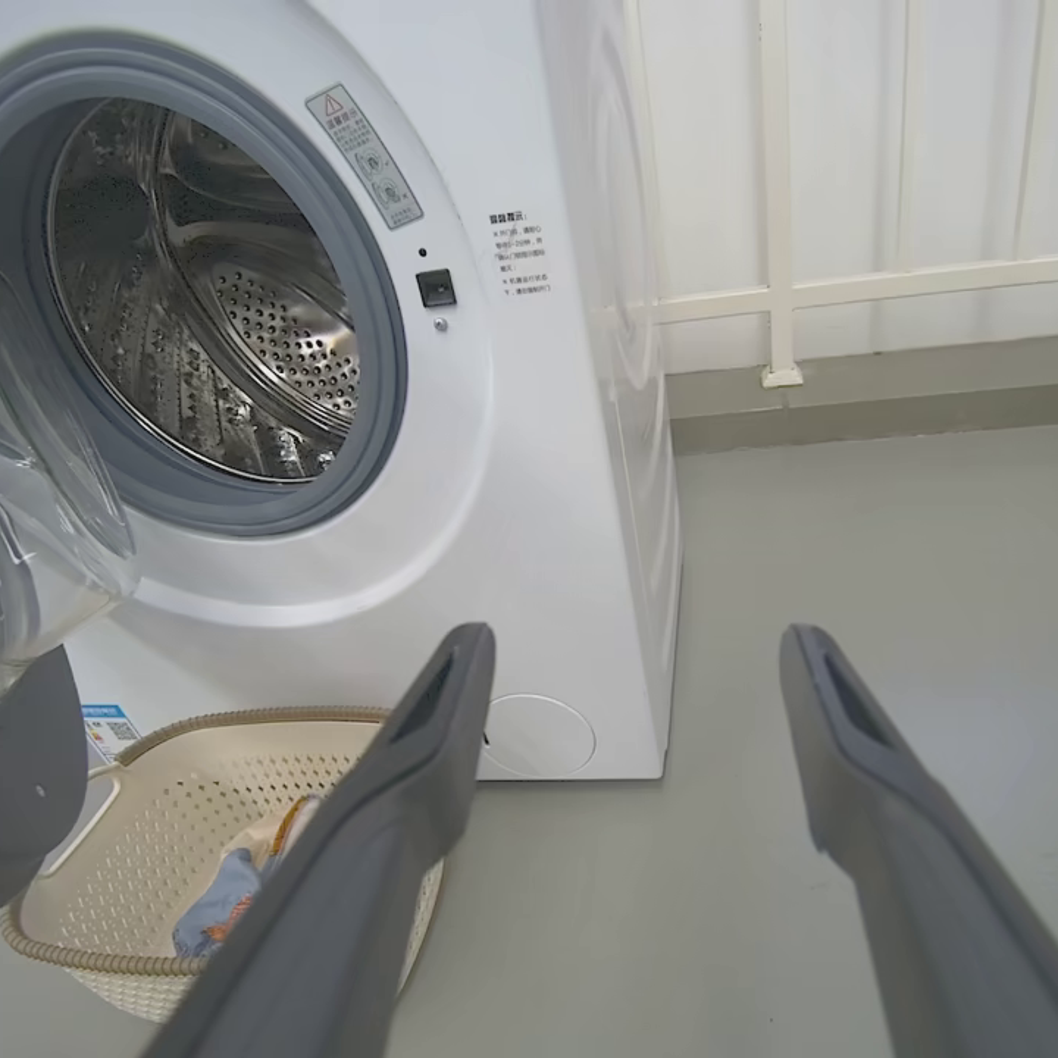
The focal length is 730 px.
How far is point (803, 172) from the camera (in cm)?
118.6
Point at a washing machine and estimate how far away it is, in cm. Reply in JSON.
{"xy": [252, 207], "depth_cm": 74.0}
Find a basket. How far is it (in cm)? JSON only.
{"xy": [219, 769], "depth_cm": 65.3}
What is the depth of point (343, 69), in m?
0.394
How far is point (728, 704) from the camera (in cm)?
74.7
